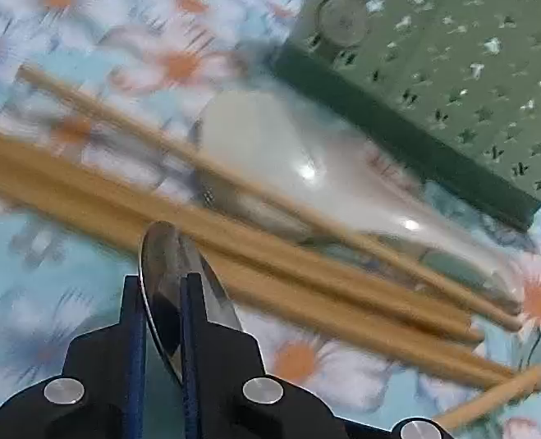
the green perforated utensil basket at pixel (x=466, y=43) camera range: 0.21 meters
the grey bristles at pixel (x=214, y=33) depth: not in view
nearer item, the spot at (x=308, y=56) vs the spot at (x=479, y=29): the spot at (x=479, y=29)
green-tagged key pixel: no green-tagged key in view
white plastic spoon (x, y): (x=287, y=166)
